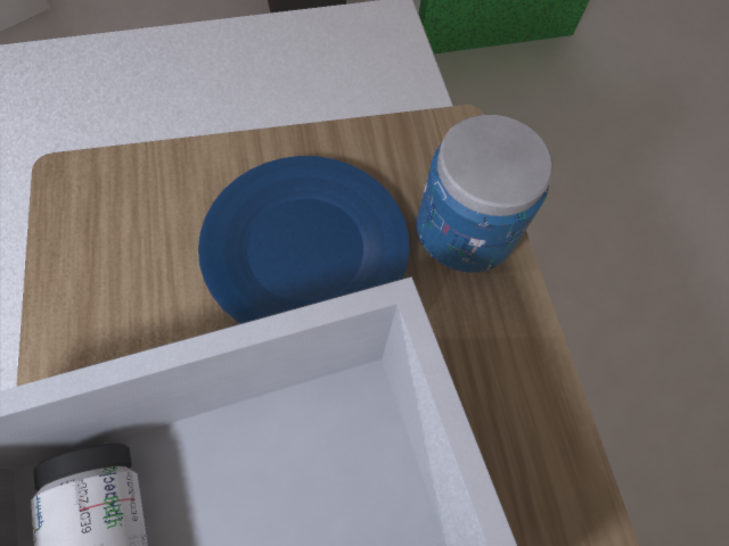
Find the distance between the plate at (300,237) and the jar at (482,191).
Options: 0.116 m | 0.167 m
0.167 m
What's the camera's distance to the plate at (300,237)?
Options: 0.829 m | 0.474 m
0.474 m
Find the depth of the jar at (482,191).
Options: 0.381 m | 0.085 m | 0.180 m | 0.804 m
0.381 m
Is point (629,422) more in the foreground than point (318,470)?
Options: No | Yes
No
Tell which is farther away: point (238,165) or point (460,425).
Options: point (460,425) | point (238,165)
point (238,165)
How far is point (490,528) from me, looking through this camera?
Options: 0.481 m | 0.835 m | 1.448 m | 0.277 m
0.277 m
So how far is point (238,165) from point (460,425)?
Options: 0.323 m | 1.555 m | 3.412 m | 0.709 m
0.323 m
Guess how far point (271,286) is from the lens.
Options: 0.691 m | 0.453 m
0.453 m
